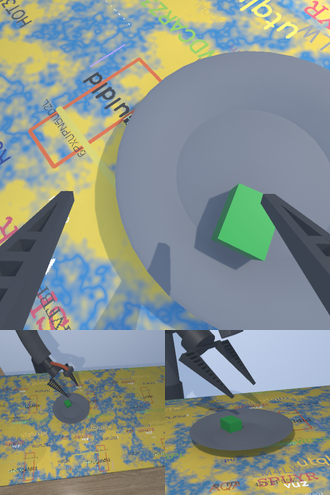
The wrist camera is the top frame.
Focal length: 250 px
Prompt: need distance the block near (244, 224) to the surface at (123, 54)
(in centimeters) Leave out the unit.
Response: 16.9

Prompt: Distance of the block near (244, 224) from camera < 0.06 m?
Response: no

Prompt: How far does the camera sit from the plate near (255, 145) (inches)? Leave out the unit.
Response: 7.3

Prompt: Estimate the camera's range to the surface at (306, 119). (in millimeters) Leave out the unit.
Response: 190

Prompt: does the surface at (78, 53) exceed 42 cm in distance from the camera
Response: no

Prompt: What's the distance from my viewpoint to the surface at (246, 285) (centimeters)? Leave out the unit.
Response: 14.9

